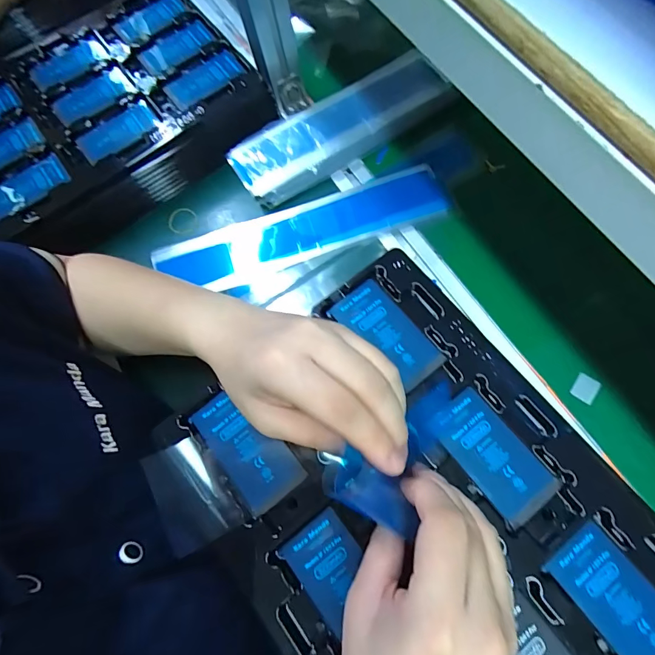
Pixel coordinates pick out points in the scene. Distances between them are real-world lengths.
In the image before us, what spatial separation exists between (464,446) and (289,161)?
1.124ft

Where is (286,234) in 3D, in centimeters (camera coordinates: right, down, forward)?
(-4.3, -10.2, 43.1)

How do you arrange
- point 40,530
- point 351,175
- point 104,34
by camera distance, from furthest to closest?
point 104,34 → point 351,175 → point 40,530

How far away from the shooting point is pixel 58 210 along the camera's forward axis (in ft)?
1.40

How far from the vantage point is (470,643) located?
5.53 inches

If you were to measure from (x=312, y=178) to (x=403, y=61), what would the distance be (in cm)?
18.0

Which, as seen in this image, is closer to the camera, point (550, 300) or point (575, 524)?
point (575, 524)

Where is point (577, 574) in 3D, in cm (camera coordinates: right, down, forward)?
(15.3, 15.0, 21.6)

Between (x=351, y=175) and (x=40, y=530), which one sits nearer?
(x=40, y=530)

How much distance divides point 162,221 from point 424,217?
295 millimetres

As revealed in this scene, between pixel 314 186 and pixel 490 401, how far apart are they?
12.07 inches

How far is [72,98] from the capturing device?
459mm

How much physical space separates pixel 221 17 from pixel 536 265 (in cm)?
55.1

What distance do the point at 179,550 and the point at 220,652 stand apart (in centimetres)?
6.5

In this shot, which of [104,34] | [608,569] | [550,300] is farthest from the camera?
[104,34]

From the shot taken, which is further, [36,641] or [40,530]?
[40,530]

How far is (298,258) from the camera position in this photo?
42.4 centimetres

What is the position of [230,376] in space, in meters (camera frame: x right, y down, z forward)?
(-0.055, 0.029, 0.229)

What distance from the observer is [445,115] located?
0.44 m

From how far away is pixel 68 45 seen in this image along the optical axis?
0.49 meters

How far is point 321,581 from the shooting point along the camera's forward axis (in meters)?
0.24

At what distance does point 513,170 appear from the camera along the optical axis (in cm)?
42.1

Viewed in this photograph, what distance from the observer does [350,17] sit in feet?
1.64
